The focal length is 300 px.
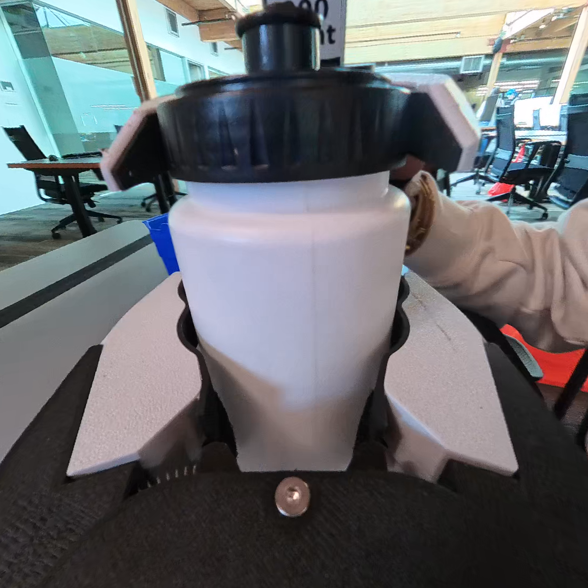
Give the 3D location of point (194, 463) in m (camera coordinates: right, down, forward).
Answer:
(-0.024, 0.041, 0.072)

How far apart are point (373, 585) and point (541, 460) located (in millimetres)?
42

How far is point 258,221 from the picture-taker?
62 millimetres

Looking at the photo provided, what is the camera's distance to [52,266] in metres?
0.544

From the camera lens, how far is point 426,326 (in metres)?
0.092

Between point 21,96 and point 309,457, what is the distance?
6299 millimetres

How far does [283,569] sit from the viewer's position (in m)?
0.042

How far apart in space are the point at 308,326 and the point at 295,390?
0.022 m

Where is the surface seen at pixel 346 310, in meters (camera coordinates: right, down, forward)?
(0.013, 0.004, 0.072)

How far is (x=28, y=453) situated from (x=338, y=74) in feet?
0.312

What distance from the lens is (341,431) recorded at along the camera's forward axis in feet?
0.310

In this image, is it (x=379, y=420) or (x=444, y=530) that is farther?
(x=379, y=420)

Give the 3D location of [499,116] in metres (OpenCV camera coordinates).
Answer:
(2.106, -1.819, 3.005)

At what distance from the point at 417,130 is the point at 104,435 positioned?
102 millimetres

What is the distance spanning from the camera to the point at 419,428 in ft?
0.208

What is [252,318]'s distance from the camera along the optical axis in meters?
0.072

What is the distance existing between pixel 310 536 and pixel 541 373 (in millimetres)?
465

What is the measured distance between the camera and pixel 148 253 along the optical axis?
22.91 inches

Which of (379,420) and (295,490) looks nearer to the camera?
(295,490)

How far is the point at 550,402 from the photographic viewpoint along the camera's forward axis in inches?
42.52
